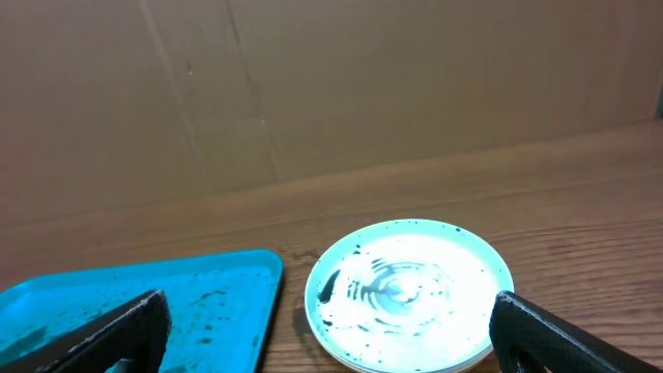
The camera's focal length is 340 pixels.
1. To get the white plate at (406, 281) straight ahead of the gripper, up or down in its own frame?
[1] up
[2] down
2
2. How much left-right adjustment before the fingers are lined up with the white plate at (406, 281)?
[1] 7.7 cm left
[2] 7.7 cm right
2
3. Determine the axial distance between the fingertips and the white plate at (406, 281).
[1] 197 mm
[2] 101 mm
1
